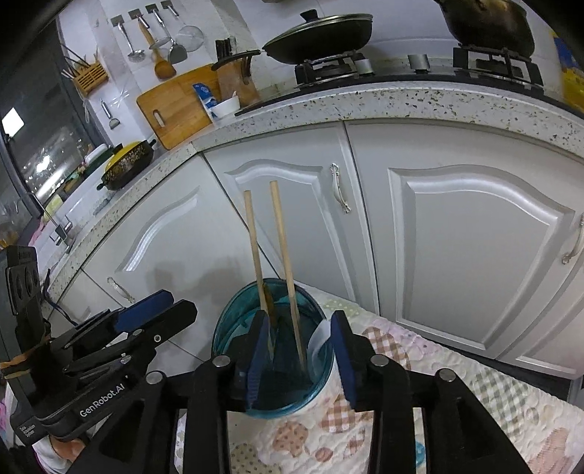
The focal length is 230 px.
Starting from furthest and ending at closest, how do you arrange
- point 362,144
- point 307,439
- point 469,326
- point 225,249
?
point 225,249, point 469,326, point 362,144, point 307,439

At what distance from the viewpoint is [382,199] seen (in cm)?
37.4

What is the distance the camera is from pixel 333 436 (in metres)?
0.185

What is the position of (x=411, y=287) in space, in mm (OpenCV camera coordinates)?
(284, 115, 483)

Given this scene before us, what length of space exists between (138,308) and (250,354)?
130 millimetres

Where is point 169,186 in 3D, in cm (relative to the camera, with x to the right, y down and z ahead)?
(-33.1, -14.3, 54.9)

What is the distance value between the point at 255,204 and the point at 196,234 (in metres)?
0.198

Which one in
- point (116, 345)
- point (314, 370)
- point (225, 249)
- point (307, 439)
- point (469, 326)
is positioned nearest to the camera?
point (116, 345)

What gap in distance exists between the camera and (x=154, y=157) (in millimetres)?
803

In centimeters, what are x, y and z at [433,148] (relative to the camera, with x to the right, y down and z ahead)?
(19.0, -12.5, 25.1)

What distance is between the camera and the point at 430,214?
327 millimetres

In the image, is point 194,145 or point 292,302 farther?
point 194,145

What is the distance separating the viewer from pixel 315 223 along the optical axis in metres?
0.541

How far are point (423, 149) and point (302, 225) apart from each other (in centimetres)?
36.7

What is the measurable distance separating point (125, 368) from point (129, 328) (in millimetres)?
84

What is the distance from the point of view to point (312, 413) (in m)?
0.216

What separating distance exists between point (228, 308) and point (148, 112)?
85.7 centimetres

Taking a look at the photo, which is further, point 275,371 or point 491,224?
point 491,224

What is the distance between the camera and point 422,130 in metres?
0.244

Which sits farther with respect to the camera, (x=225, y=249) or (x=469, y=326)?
(x=225, y=249)

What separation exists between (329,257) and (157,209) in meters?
0.484

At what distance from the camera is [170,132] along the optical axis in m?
0.732

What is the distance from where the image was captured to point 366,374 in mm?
68
